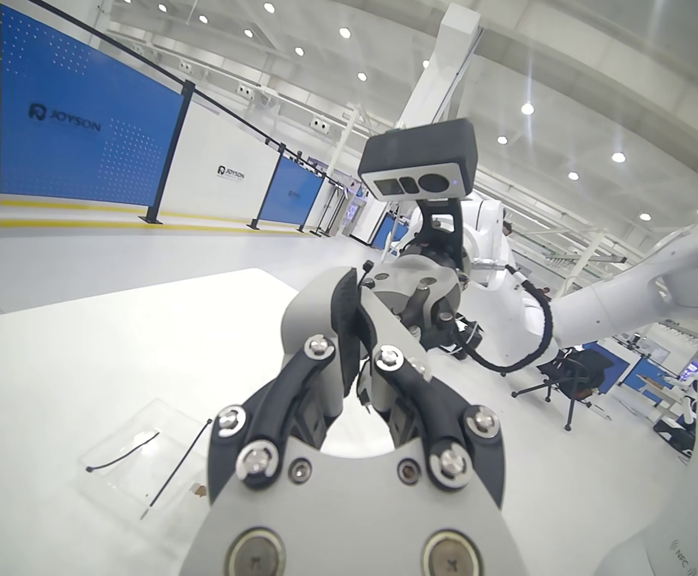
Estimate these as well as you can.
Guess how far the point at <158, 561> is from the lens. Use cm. Estimated at 18.9 centimetres.
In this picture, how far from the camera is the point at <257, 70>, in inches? The depth is 185.9 inches.
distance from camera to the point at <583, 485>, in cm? Estimated at 165.5 centimetres.
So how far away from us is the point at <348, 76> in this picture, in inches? That's 184.8 inches.
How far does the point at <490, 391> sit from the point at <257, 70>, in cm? About 640.4 centimetres.
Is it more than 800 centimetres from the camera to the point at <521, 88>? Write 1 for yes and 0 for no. 0
